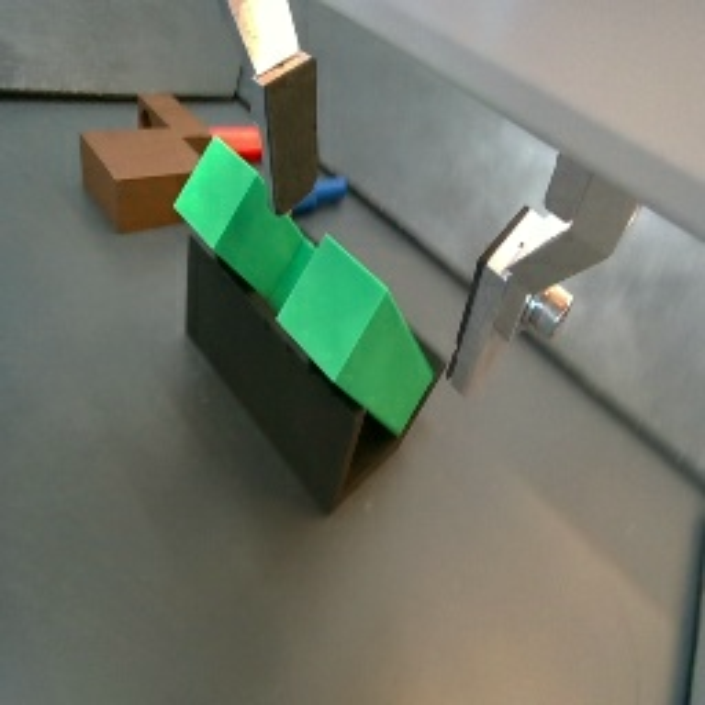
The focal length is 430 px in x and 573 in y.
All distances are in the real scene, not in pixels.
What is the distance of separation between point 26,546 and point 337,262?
0.446ft

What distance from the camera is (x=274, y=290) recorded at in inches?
8.44

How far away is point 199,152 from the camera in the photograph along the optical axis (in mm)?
359

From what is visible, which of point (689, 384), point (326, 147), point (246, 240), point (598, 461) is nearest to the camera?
point (246, 240)

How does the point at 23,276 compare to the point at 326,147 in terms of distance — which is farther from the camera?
the point at 326,147

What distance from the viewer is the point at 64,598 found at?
14.7 cm

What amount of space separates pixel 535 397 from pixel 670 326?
0.382 ft

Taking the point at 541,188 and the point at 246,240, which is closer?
the point at 246,240

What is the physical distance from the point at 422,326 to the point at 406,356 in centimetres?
14.3

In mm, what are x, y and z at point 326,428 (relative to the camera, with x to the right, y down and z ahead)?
(-8, 23, 184)

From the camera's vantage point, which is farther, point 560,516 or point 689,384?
point 689,384

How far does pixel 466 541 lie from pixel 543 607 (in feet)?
0.131

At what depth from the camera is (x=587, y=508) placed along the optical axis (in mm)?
249

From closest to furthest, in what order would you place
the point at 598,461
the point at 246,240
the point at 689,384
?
the point at 246,240 → the point at 598,461 → the point at 689,384

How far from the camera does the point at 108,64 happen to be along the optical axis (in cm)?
41.6

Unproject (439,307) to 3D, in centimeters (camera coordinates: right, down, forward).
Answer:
(7.7, -2.9, 35.0)

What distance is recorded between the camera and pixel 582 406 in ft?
1.038

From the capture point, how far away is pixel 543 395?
1.018 feet

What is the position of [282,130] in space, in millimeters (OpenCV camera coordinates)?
(-20, -56, 142)

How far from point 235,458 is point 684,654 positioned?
22.5 cm

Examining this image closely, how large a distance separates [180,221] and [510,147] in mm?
294

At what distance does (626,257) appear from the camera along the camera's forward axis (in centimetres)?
34.2

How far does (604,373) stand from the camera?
32.6cm
